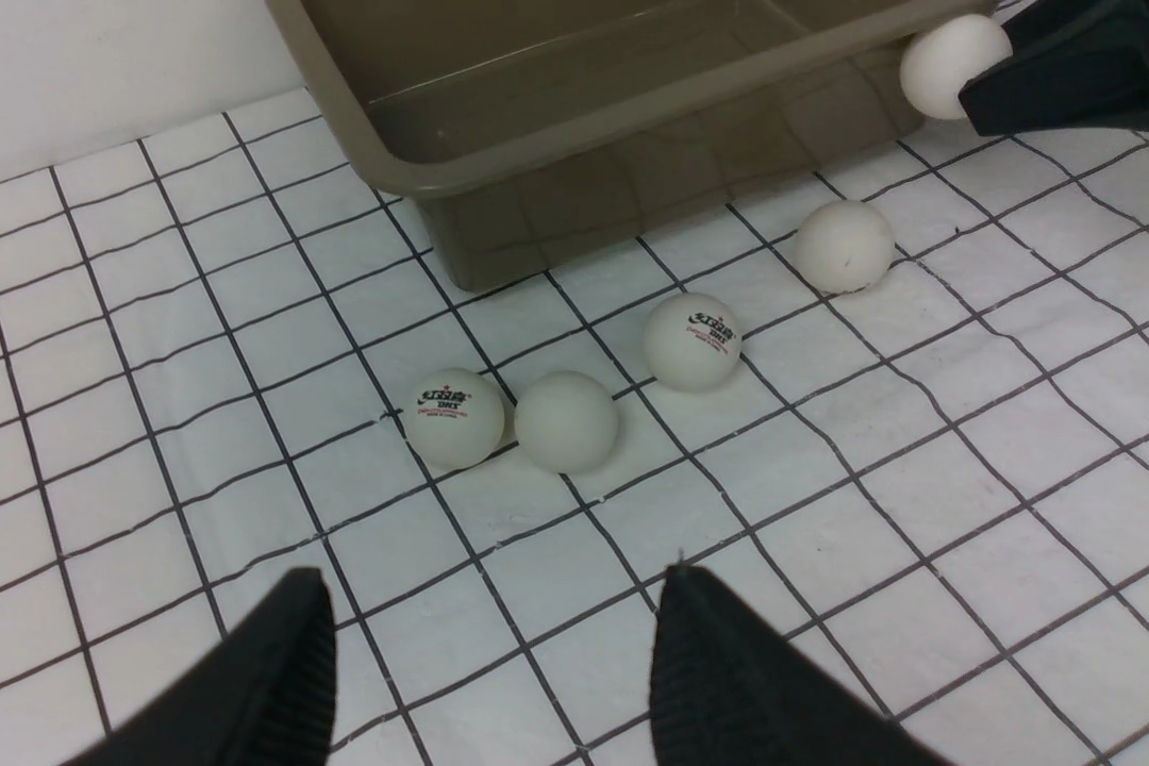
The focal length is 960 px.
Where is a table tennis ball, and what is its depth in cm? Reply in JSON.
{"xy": [693, 333], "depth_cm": 37.0}
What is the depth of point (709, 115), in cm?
36.4
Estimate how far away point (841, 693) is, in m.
0.086
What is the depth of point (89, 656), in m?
0.350
